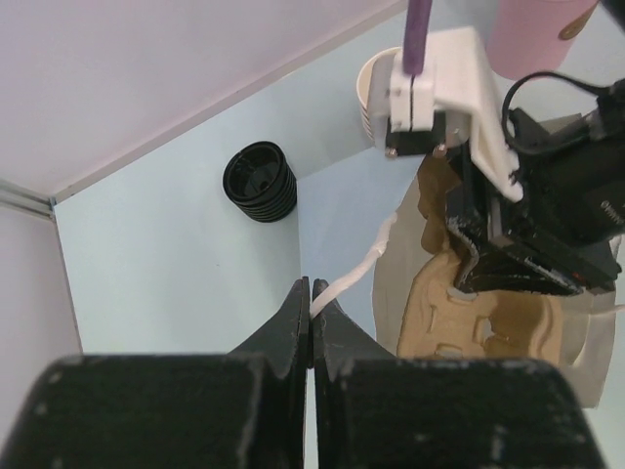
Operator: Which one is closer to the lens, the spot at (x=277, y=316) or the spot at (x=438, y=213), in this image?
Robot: The spot at (x=277, y=316).
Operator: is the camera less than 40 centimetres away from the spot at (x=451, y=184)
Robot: Yes.
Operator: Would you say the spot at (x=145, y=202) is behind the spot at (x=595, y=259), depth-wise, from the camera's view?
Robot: Yes.
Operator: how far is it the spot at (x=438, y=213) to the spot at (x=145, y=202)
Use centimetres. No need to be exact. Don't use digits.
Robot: Fifty-two centimetres.
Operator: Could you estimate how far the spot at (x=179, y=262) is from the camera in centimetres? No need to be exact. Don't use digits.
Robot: Fifty-eight centimetres.
